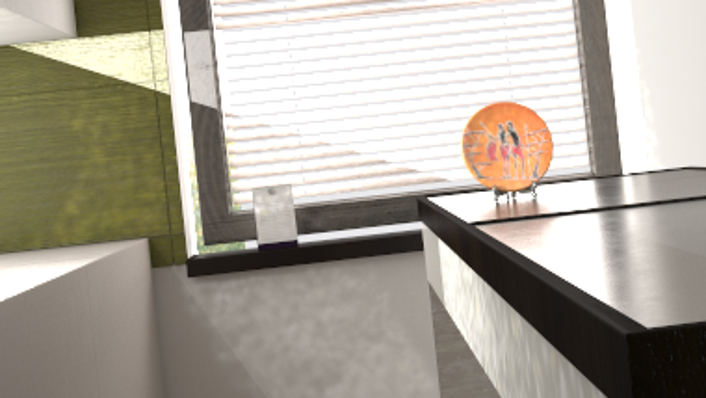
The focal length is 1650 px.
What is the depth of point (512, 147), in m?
3.206
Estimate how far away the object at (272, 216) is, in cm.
446.8
